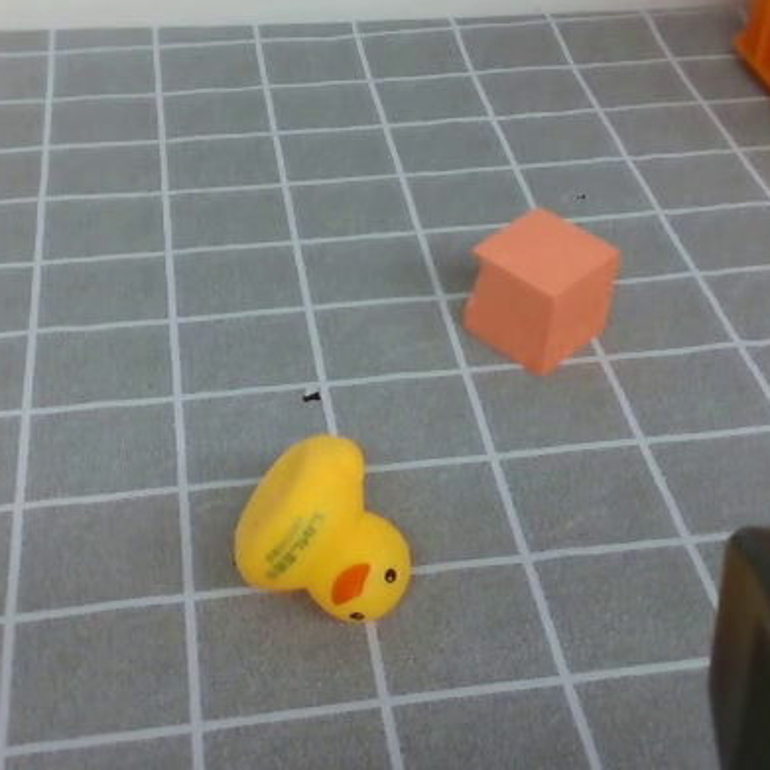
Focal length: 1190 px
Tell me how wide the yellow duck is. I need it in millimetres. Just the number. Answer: 48
